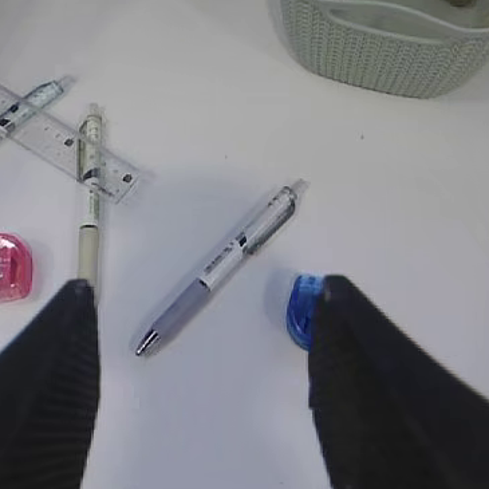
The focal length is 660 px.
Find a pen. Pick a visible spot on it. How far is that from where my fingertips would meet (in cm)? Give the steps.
Where the fingertips would meet: pixel (199, 295), depth: about 12.1 cm
Pen: pixel (279, 209), depth: about 41.5 cm
Forward = object depth - fingertip depth = 41.5 - 12.1 = 29.4 cm
Right of the fingertips: about 4.8 cm
Down from the fingertips: about 0.7 cm
Straight-line distance = sqrt(forward^2 + right^2 + down^2) = sqrt(29.4^2 + 4.8^2 + 0.7^2) = 29.8 cm
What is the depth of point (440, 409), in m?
0.08
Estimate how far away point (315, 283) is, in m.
0.39
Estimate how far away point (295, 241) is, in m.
0.41
